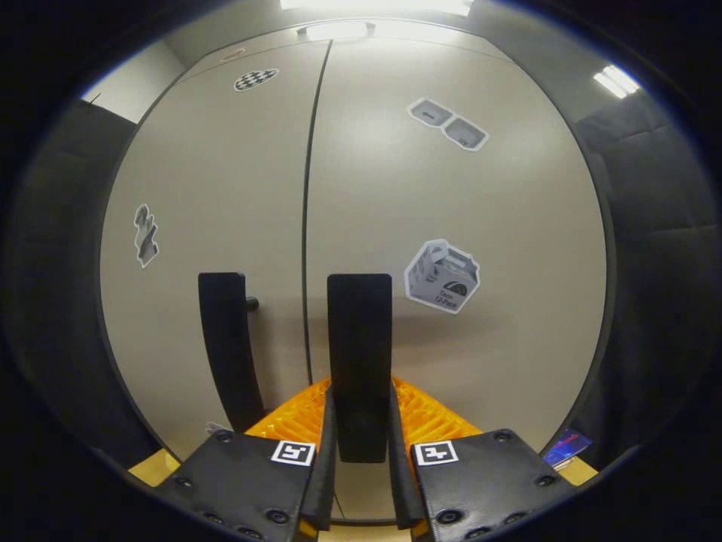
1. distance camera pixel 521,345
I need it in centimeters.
It's about 13.3 cm away.
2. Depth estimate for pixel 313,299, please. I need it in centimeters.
It's 14.3 cm away.
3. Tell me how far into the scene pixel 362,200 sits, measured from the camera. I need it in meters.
I'd say 0.142 m.
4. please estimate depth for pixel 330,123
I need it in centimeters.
Pixel 330,123 sits about 14.5 cm away.
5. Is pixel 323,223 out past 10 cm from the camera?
Yes.
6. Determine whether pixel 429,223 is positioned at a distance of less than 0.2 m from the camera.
Yes.
